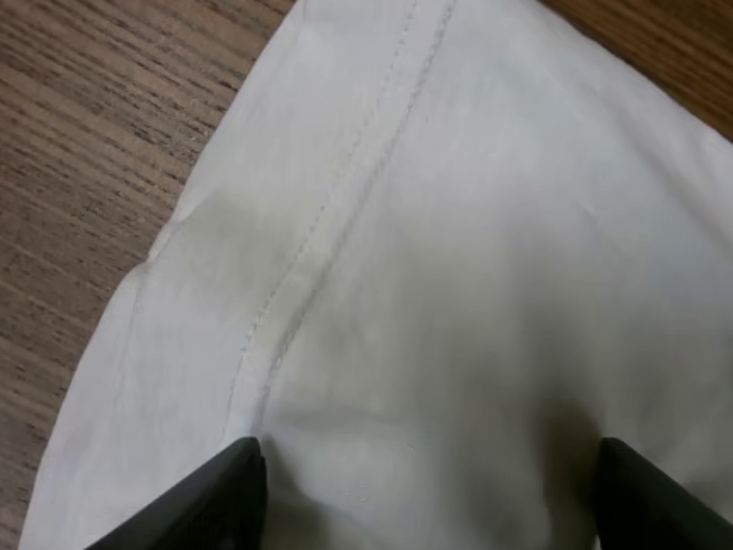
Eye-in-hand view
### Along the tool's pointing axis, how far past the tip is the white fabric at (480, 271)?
0.023 m

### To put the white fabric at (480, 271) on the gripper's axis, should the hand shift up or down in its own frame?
up

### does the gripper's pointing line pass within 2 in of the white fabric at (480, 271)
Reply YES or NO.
YES

